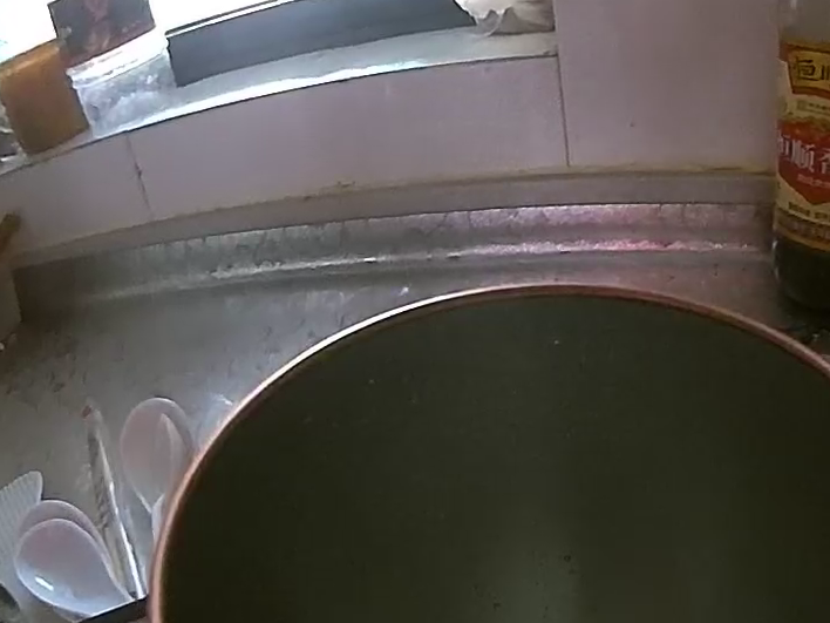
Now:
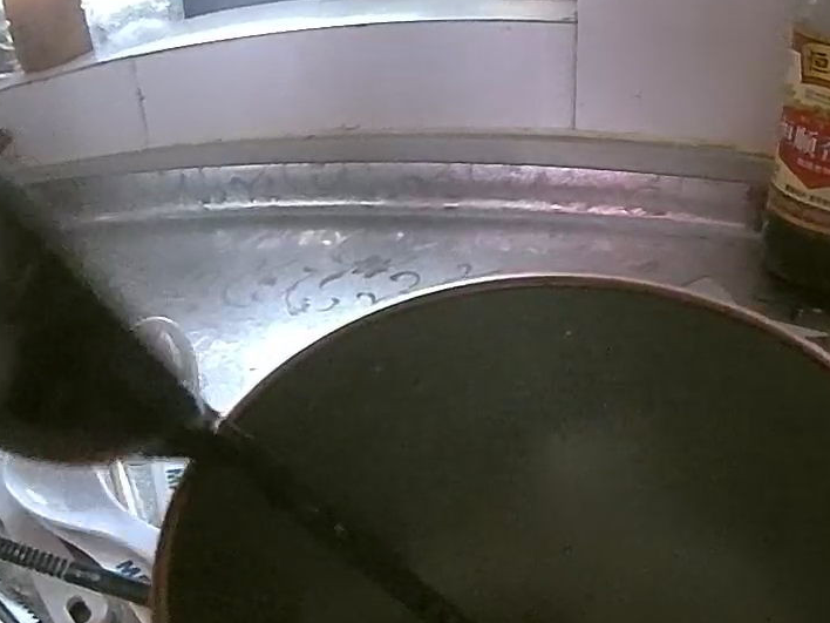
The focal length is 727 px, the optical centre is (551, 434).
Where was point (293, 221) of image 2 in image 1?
[299, 283]
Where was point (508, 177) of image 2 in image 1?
[507, 221]
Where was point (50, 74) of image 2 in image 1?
[51, 154]
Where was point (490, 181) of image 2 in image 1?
[490, 227]
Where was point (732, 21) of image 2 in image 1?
[717, 36]
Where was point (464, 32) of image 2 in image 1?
[448, 76]
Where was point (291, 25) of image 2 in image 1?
[275, 87]
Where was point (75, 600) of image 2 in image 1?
out of view
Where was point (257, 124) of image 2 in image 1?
[254, 190]
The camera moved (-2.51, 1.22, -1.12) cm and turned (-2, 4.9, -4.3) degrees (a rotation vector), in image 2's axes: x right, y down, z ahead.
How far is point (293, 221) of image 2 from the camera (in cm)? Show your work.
In image 1: (299, 283)
Lens distortion: too large to triangulate
Depth by eye ≈ 43.1 cm
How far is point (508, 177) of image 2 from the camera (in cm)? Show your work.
In image 1: (507, 221)
Lens distortion: too large to triangulate
Depth by eye ≈ 42.1 cm
